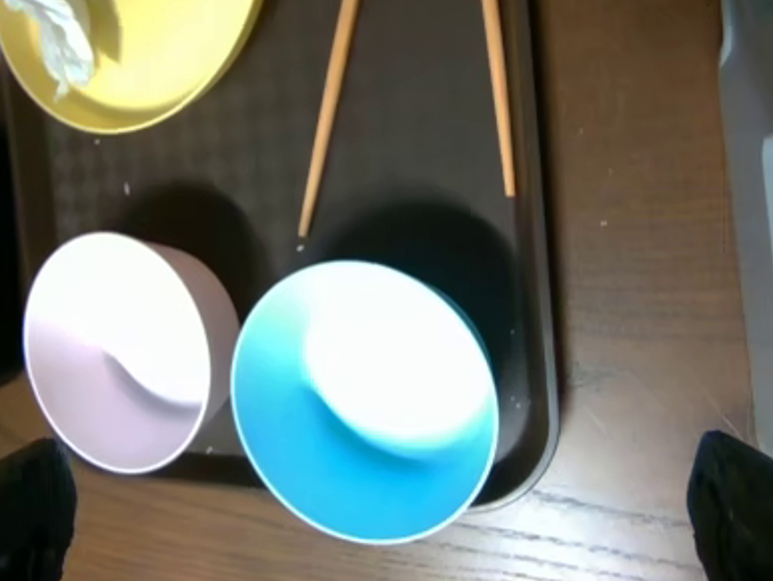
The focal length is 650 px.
Q1. Tell me whether the jaws would still fall short of the blue bowl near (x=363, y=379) once pushed 5 inches along their axis.
A1. Yes

